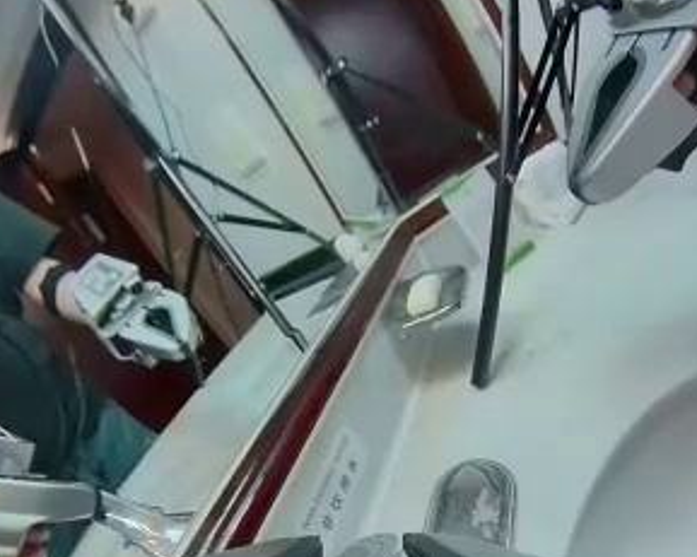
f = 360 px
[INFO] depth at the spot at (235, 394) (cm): 67.1
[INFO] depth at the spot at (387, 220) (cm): 56.5
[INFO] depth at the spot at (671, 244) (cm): 35.4
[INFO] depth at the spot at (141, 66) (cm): 82.8
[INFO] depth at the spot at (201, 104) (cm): 83.9
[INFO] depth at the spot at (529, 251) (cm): 51.7
